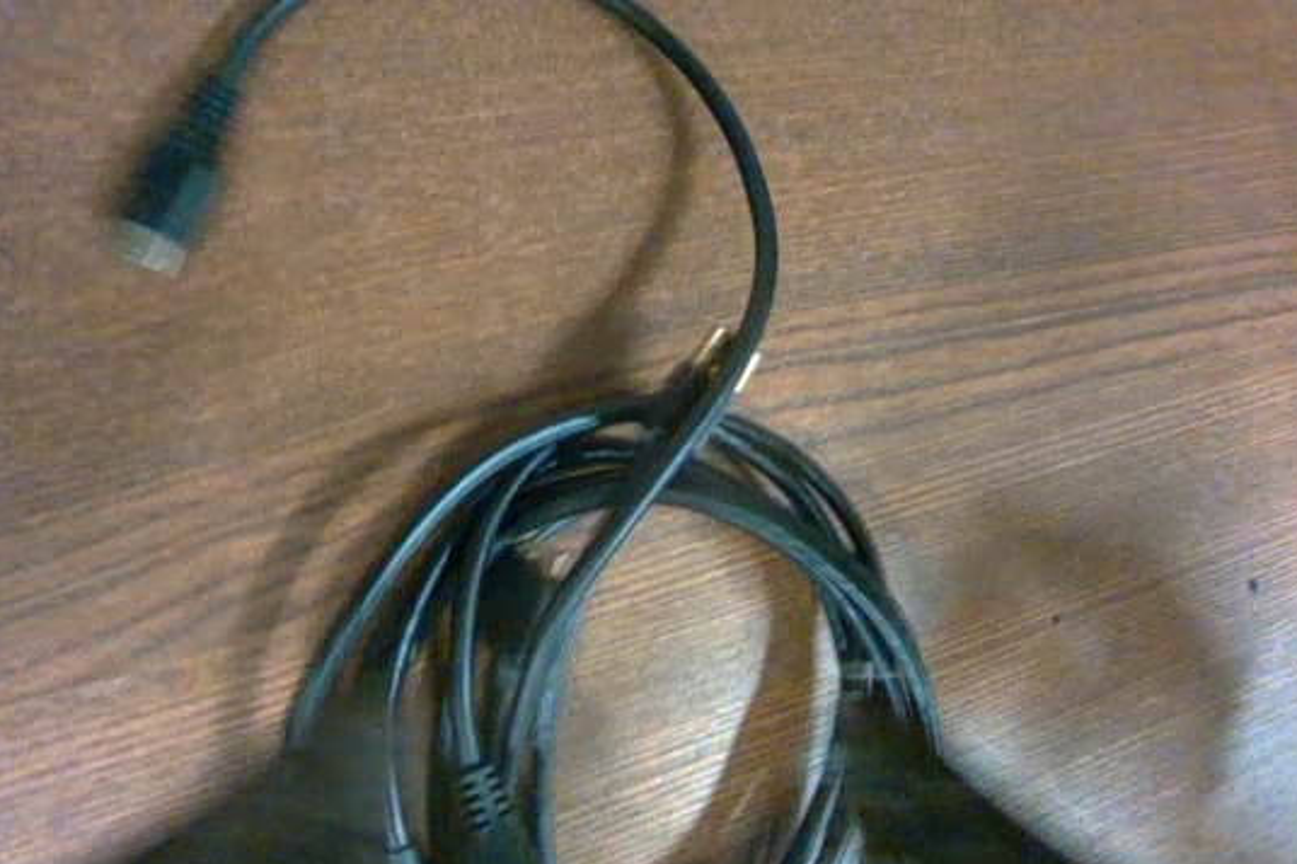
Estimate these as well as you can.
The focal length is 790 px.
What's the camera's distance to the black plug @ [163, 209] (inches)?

Somewhere near 7.0 inches.

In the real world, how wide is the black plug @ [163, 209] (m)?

My estimate is 0.016 metres.

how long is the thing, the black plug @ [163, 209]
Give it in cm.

Looks like 4.6 centimetres.

